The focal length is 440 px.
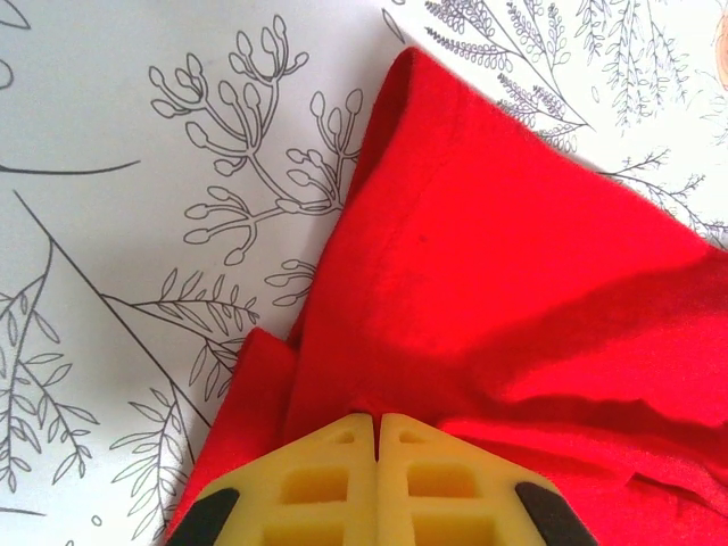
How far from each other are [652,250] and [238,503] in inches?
6.21

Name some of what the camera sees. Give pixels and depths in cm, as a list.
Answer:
- red cloth [489, 296]: 13.2 cm

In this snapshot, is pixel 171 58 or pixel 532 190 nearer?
pixel 171 58

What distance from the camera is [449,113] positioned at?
10.8 cm

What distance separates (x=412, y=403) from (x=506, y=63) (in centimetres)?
9.9

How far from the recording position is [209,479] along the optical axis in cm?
10.4

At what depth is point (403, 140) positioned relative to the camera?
0.106 metres

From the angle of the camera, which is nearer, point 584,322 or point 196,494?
point 196,494

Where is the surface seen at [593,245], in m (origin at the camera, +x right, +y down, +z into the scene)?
(0.074, -0.009, 0.145)

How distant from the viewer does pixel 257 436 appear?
0.106 metres

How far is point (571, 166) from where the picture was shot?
13.2cm

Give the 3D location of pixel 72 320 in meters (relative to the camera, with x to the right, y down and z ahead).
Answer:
(-0.061, 0.010, 0.090)

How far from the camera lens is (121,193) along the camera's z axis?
0.295 ft

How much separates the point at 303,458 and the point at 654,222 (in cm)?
14.5

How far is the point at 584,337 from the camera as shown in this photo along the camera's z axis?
0.468 ft

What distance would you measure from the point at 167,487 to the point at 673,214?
193 millimetres

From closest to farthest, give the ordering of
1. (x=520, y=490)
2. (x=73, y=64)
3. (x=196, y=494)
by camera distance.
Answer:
(x=520, y=490)
(x=73, y=64)
(x=196, y=494)

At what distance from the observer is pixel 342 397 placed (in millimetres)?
110
